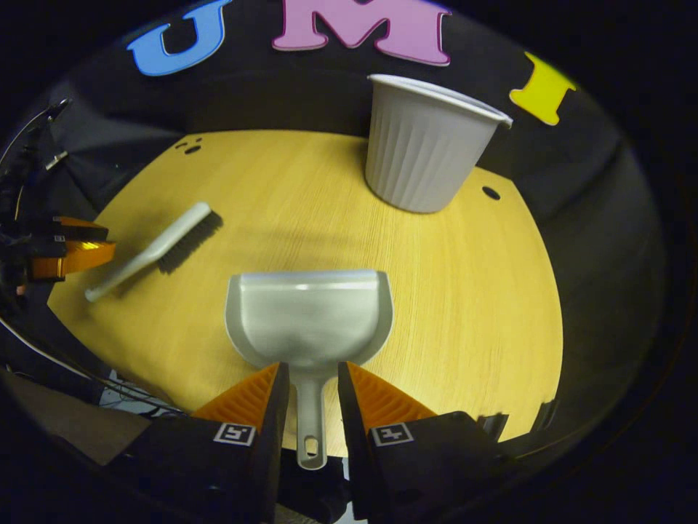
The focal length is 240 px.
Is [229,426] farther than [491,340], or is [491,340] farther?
[491,340]

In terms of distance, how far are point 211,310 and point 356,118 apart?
56.7cm

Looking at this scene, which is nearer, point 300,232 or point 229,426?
point 229,426

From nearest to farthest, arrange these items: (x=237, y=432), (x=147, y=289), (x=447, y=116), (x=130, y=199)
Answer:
1. (x=237, y=432)
2. (x=447, y=116)
3. (x=147, y=289)
4. (x=130, y=199)

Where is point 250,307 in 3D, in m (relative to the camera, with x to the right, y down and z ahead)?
(-0.119, 0.063, 0.259)

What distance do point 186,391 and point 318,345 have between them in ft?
0.605

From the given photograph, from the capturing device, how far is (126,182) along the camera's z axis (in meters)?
0.409

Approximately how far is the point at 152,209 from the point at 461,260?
60.7 cm

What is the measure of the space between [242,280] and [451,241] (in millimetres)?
324

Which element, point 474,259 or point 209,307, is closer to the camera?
point 209,307

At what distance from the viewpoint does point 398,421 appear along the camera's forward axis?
80 mm

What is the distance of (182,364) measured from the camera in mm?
209

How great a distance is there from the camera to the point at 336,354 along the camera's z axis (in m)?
0.246

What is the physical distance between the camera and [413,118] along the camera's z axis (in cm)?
22.5

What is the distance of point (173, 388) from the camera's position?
0.186 m

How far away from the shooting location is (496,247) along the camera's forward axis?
36.4 cm

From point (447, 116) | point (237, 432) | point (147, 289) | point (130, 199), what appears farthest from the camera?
point (130, 199)

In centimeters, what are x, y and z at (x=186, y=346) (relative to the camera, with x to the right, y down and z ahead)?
(-20.3, 12.4, 22.4)

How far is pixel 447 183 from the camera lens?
30.7 cm

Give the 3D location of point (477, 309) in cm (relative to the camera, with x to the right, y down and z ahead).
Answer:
(18.9, 7.5, 29.4)

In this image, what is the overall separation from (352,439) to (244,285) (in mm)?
243

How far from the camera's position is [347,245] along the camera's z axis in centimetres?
34.1

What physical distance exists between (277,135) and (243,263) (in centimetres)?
46.2
